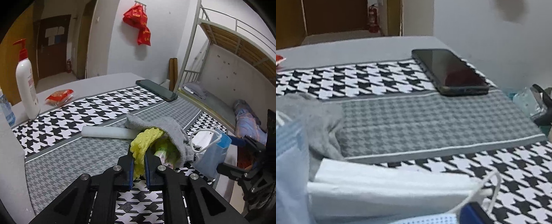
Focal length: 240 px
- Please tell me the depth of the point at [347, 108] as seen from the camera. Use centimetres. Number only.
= 27.2
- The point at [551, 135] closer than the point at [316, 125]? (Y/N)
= N.
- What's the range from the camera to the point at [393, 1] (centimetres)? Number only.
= 254.4
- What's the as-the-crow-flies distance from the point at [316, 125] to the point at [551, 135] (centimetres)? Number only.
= 173.7
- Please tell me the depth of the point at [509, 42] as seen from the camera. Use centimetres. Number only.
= 145.1
